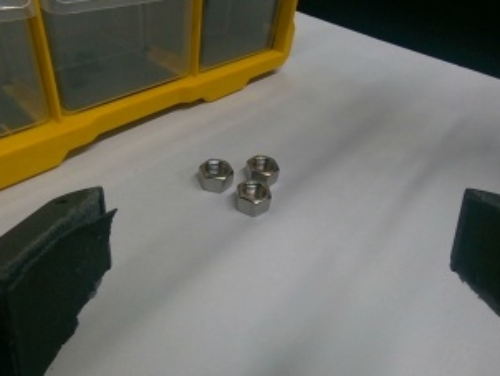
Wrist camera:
Set the gripper width for the silver nut near (216, 174): how wide is it?
Answer: 23 millimeters
In this picture, how far from the camera is the organiser near (118, 22)?
Answer: 231 millimeters
Looking at this photo, what's the depth of the silver nut near (216, 174)?
Answer: 243 millimeters
